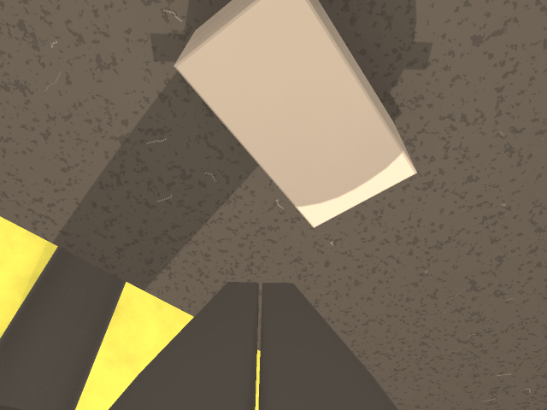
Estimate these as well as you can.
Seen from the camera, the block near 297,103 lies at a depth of 6.3 inches.
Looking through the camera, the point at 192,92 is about 8.3 inches away.
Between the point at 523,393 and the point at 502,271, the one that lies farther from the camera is the point at 523,393.
